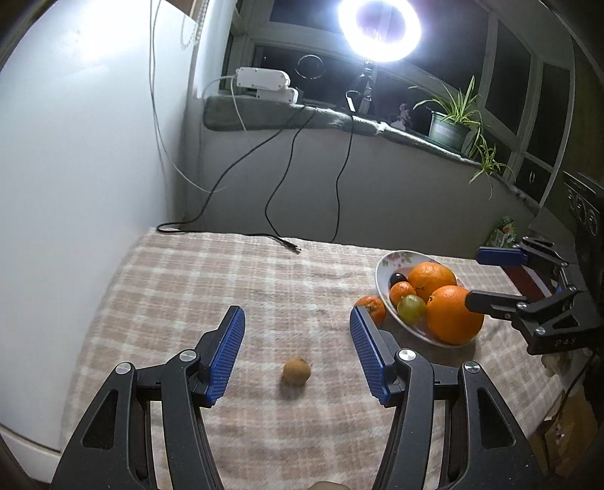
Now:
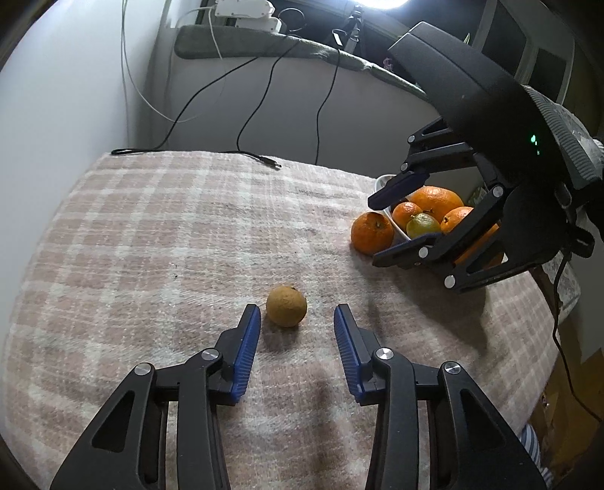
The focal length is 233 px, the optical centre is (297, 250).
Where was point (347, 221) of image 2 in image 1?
[352, 299]
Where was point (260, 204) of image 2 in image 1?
[282, 289]
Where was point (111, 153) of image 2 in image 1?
[157, 229]
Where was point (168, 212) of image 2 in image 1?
[212, 295]
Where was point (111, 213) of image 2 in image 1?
[166, 292]
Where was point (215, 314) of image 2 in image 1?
[249, 374]
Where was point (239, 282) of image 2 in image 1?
[266, 352]
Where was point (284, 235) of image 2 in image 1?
[299, 315]
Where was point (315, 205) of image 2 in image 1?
[326, 287]
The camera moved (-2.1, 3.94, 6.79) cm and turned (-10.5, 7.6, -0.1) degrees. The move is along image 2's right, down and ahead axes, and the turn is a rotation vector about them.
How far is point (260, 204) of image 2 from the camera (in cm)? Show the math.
In image 1: (282, 289)
Lens distortion: small
Without the rotation = (282, 289) rotated by (10.5, -7.6, 0.1) degrees = (251, 246)
Disparity in y = 246 - 204 = 42 px
Pixels from centre = 246 - 250 = -4 px
Depth = (focal length · move down - pixels from centre · move ahead) / disparity = (233 · 3.94 - (-4) · 6.79) / 42 = (918.02 - (-27.16)) / 42 = 945.18 / 42 = 22.5 cm
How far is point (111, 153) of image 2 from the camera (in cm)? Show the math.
In image 1: (157, 229)
Lens distortion: too large to triangulate
Depth ≈ 21.3 cm
